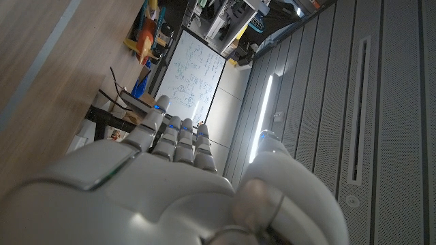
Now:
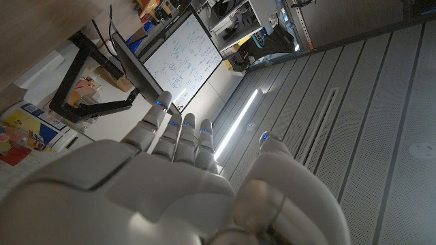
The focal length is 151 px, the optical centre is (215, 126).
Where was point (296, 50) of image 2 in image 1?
[300, 17]
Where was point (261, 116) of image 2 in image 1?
[286, 101]
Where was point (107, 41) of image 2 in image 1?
[117, 98]
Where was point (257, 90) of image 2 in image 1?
[271, 75]
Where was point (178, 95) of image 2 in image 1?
[194, 111]
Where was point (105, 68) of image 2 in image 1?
[124, 130]
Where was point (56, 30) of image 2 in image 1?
[69, 120]
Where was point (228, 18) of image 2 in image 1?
[219, 17]
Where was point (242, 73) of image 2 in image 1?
[250, 65]
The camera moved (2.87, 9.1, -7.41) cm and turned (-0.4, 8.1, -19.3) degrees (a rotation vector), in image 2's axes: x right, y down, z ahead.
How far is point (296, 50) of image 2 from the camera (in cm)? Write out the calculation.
Same point in image 1: (300, 17)
Lens distortion: small, but non-square pixels can throw off triangulation
Depth ≈ 235.2 cm
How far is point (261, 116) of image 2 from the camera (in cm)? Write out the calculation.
Same point in image 1: (286, 101)
Lens distortion: small
Without the rotation = (286, 101) rotated by (0.4, -8.1, 19.3) degrees = (266, 121)
Shift in x = 266 − 261 = 5 px, too small to triangulate
Depth ≈ 213.5 cm
